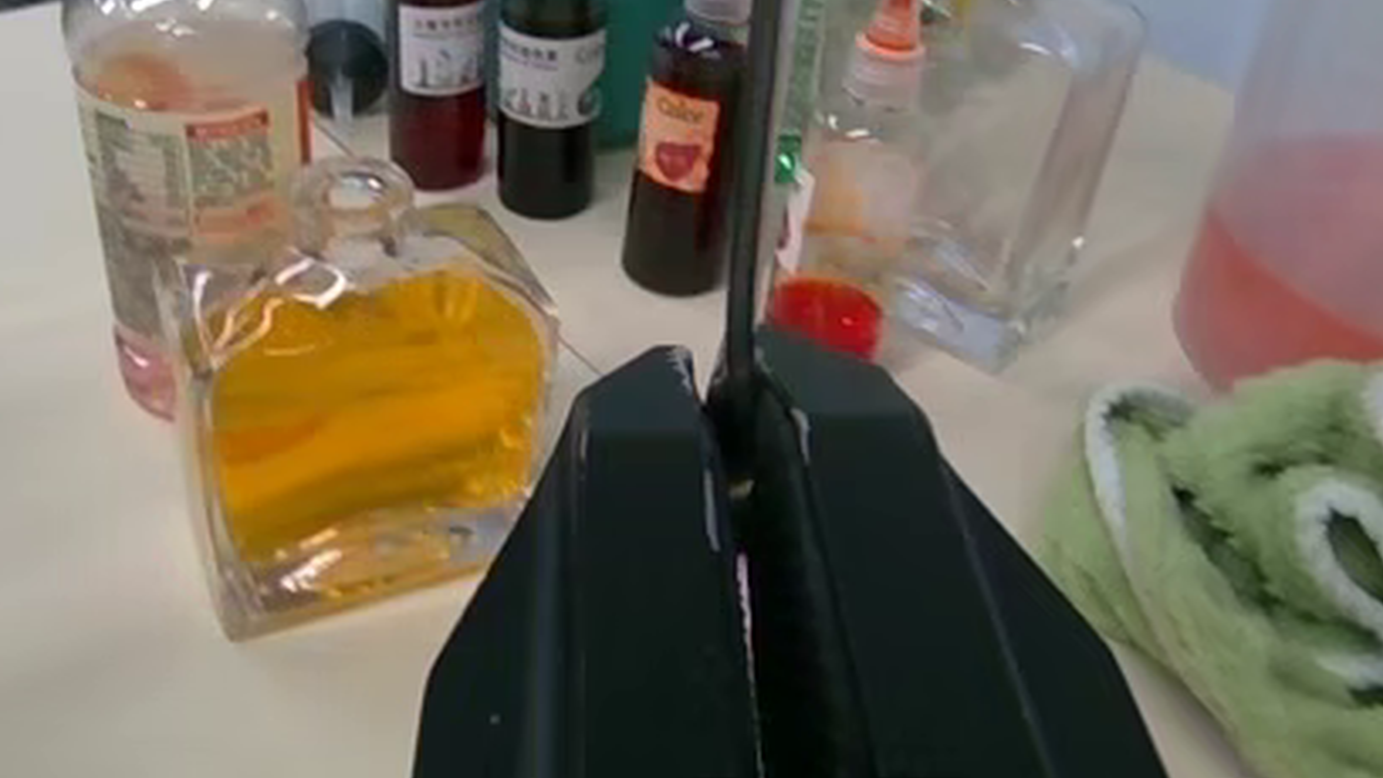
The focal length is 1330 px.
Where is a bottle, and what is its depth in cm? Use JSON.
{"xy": [184, 5], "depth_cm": 34.5}
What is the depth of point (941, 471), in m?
0.075
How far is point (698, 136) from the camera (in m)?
0.449
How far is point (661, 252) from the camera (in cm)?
47.3
